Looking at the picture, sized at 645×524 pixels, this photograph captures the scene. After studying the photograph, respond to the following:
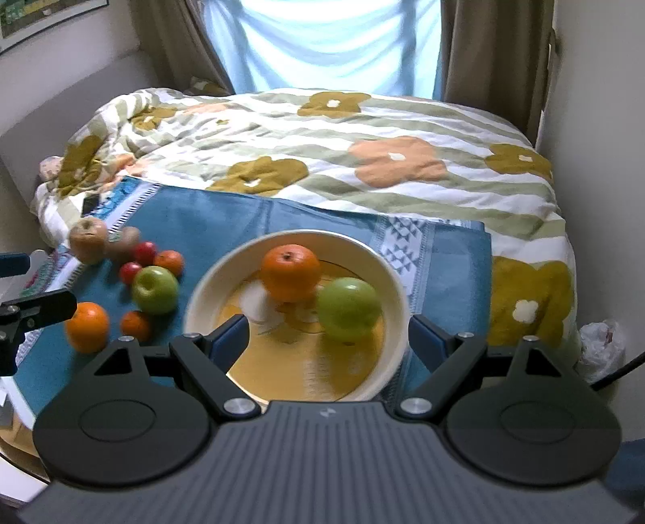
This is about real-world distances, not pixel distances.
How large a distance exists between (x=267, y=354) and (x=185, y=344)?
0.595 feet

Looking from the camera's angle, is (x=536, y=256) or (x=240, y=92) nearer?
(x=536, y=256)

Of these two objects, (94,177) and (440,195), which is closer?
(440,195)

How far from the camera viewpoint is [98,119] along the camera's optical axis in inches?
33.93

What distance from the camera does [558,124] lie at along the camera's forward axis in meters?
0.834

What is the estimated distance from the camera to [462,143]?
849mm

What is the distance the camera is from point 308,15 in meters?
1.195

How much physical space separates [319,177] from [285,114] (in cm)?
50.5

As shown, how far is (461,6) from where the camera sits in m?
0.828

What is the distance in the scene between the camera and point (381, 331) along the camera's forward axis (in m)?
0.260

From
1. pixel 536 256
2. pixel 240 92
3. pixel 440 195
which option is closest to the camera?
pixel 536 256

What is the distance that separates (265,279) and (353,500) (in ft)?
0.825

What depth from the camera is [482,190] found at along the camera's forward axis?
0.682 m

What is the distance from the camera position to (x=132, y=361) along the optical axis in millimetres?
68

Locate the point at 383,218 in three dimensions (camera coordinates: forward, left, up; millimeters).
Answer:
(369, -71, 36)

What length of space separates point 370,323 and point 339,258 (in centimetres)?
9.4

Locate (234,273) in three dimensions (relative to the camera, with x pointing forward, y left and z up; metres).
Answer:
(0.303, 0.096, -0.027)

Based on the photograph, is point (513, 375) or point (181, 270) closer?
point (513, 375)

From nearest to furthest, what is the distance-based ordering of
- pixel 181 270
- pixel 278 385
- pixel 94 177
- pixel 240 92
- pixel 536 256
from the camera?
pixel 278 385, pixel 181 270, pixel 536 256, pixel 94 177, pixel 240 92

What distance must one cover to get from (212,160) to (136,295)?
0.758 meters

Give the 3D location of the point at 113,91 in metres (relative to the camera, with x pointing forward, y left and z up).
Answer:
(1.149, 1.145, 0.839)

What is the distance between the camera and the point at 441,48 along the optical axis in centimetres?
107.2

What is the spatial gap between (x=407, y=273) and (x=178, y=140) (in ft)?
3.680
